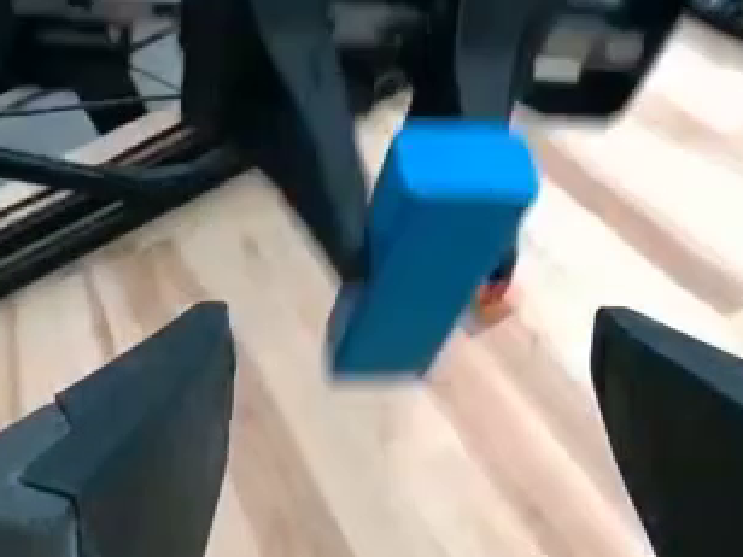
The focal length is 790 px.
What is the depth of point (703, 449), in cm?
8.0
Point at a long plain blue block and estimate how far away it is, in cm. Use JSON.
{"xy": [457, 194], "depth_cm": 13.5}
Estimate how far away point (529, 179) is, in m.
0.14
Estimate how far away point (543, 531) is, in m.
0.42
